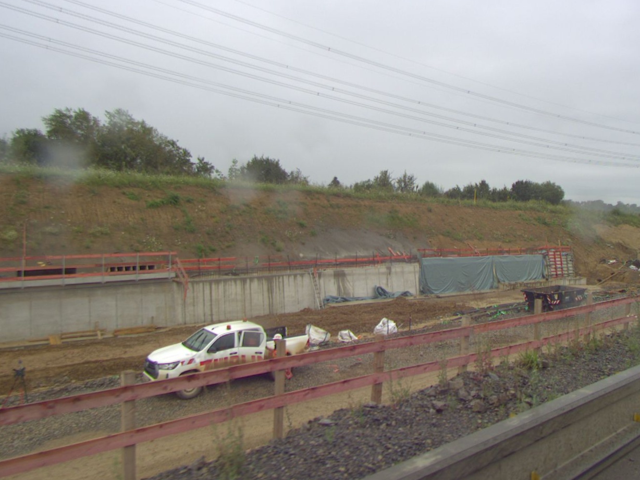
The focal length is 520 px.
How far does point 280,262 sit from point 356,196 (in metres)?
16.5

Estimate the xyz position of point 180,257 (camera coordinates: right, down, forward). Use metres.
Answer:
(-8.68, 1.05, 33.28)

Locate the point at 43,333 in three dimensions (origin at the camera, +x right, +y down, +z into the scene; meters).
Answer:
(-13.42, 4.41, 26.39)

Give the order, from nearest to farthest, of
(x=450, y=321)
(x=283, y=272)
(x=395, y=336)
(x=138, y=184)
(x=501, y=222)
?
(x=395, y=336)
(x=450, y=321)
(x=283, y=272)
(x=138, y=184)
(x=501, y=222)

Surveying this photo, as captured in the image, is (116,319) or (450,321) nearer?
(450,321)

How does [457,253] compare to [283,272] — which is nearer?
[283,272]

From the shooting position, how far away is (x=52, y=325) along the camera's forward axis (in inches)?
1048

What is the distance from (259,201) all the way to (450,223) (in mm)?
20776

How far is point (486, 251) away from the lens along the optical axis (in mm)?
47764

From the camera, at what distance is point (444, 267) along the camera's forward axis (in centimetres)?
4339

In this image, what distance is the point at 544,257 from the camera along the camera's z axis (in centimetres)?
5278

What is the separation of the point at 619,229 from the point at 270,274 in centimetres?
6288

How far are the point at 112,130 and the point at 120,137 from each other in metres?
2.38

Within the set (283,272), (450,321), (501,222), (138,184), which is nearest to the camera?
(450,321)

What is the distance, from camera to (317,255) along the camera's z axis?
126ft

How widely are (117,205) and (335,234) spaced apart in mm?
16263

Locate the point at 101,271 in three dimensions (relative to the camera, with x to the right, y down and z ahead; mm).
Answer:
(-11211, 1563, 27683)

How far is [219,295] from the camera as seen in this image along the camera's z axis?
104 feet

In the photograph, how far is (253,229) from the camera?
38563mm

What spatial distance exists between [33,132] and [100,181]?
17108 mm

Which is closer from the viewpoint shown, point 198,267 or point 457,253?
point 198,267

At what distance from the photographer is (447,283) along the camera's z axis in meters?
43.4

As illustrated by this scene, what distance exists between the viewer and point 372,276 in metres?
38.7
